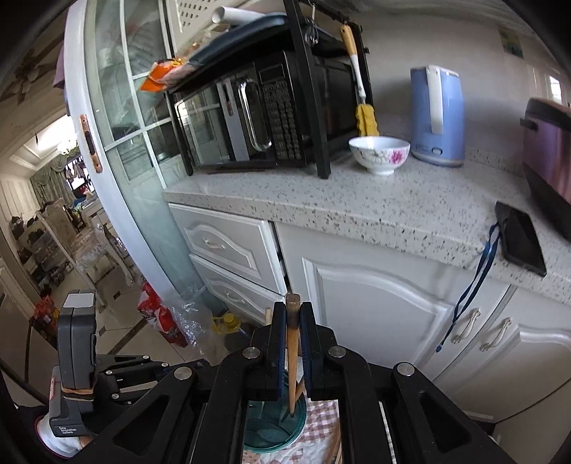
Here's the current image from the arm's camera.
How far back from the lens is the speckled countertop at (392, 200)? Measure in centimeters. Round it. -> 31 centimetres
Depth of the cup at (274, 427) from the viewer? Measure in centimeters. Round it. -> 22 centimetres
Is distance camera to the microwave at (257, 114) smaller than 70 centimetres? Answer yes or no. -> yes
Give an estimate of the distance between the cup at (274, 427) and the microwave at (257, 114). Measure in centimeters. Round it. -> 54 centimetres
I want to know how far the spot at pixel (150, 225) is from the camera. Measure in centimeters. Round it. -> 69 centimetres
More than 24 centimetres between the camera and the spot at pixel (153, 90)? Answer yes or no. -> yes
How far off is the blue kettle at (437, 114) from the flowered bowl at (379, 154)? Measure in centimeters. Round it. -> 18 centimetres
